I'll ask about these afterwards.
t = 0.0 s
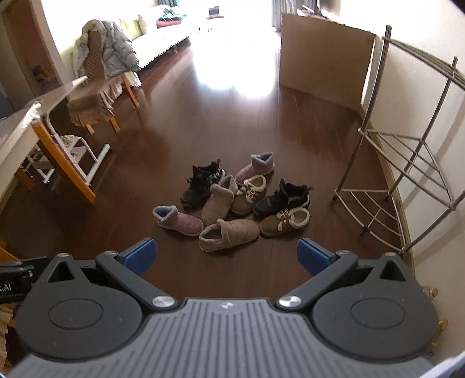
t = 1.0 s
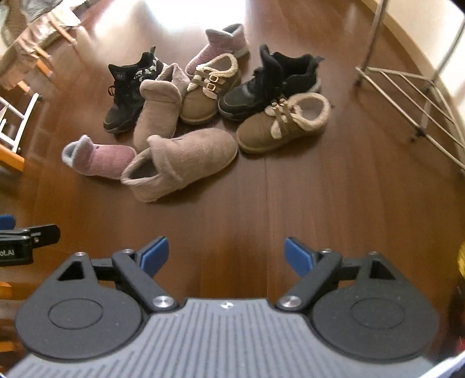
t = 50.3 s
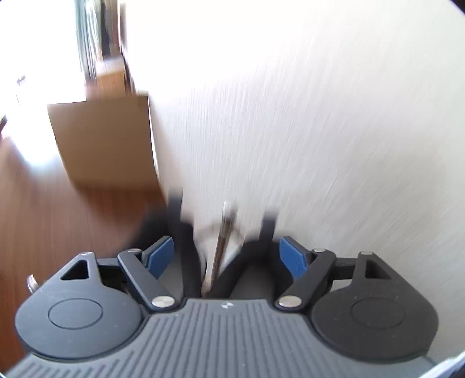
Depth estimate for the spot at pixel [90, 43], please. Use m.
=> Around 2.41 meters.
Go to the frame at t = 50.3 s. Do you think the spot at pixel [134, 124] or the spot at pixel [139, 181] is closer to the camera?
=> The spot at pixel [134, 124], it seems.
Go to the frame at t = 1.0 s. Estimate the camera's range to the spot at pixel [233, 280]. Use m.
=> That's 0.45 meters.
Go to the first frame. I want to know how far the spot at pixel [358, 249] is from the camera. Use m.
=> That's 0.89 meters.
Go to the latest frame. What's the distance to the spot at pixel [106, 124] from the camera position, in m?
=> 1.18 meters from the camera.
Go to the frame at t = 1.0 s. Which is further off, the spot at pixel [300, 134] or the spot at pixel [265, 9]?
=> The spot at pixel [265, 9] is more distant.
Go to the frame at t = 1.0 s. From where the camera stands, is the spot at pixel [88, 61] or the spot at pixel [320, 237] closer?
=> The spot at pixel [320, 237] is the nearer one.
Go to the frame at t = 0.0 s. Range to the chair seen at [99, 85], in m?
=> Maybe 1.44 meters.
